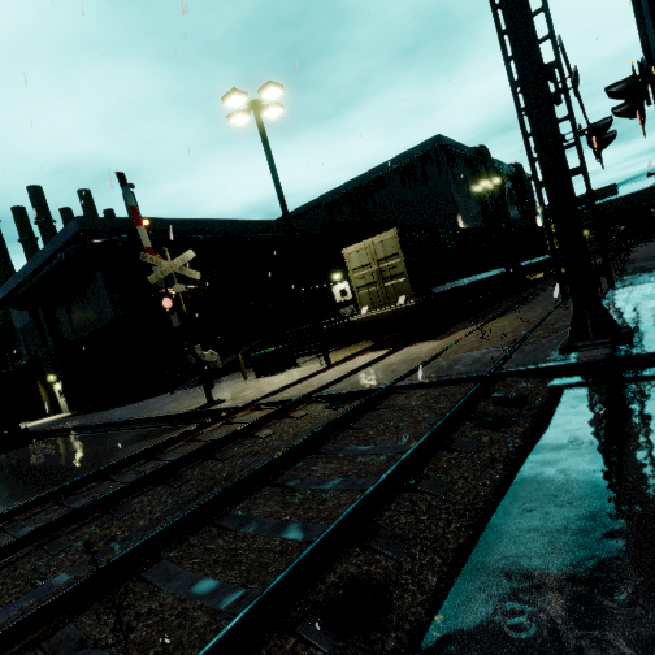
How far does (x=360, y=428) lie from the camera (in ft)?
21.9

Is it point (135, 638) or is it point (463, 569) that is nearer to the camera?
point (463, 569)

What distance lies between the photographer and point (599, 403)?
5.22 meters

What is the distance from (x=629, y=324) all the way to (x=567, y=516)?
6.50m

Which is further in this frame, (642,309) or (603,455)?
(642,309)

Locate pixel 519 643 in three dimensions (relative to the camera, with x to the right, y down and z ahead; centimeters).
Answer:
(106, 176, 222)

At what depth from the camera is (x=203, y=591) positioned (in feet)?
11.4

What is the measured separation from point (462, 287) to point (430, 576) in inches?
639

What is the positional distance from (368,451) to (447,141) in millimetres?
42646

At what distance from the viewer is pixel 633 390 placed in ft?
17.5

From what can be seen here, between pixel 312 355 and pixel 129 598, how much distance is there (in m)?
18.7

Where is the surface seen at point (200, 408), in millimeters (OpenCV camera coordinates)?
(-3998, 2588, 13243)

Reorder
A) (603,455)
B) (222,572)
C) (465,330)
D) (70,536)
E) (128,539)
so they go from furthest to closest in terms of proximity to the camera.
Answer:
(465,330)
(70,536)
(128,539)
(603,455)
(222,572)

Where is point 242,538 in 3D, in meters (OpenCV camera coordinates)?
(-0.86, 2.15, 4.21)

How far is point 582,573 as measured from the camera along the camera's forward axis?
8.43 ft

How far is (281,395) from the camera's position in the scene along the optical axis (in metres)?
11.5

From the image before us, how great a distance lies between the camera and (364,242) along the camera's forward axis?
15.8 metres

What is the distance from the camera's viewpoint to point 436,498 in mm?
3885

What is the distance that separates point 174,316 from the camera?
13.1 m

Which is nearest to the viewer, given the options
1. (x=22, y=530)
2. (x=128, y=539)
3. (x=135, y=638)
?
(x=135, y=638)

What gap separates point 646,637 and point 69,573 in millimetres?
5491

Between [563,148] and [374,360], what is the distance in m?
7.28

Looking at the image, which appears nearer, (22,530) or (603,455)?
(603,455)
